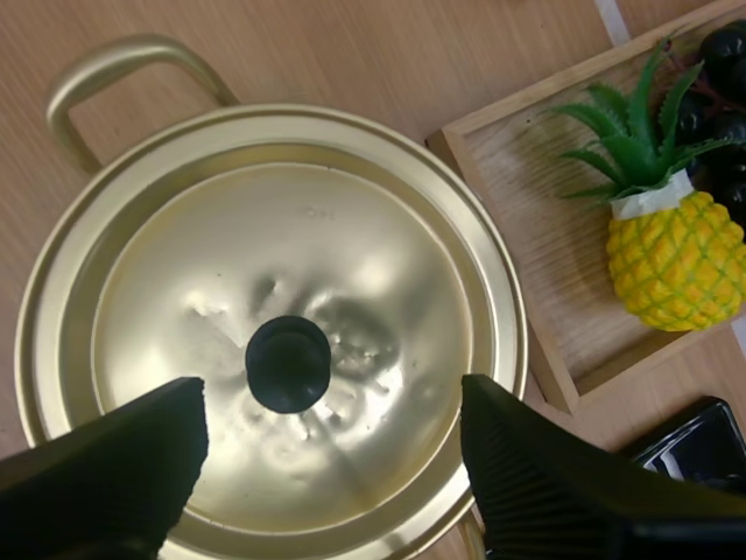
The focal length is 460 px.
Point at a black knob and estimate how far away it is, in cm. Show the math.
Position in the image: (288, 363)
Edges: (288, 315), (288, 413)
Size in pixels = 413 − 315 = 98 px
True size ≈ 3.1 cm
Distance from the camera = focal length × true size ÷ size in pixels = 460 × 3.1 ÷ 98 = 14.6 cm
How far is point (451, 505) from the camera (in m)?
0.17
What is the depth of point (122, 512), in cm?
7.9
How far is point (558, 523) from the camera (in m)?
0.06
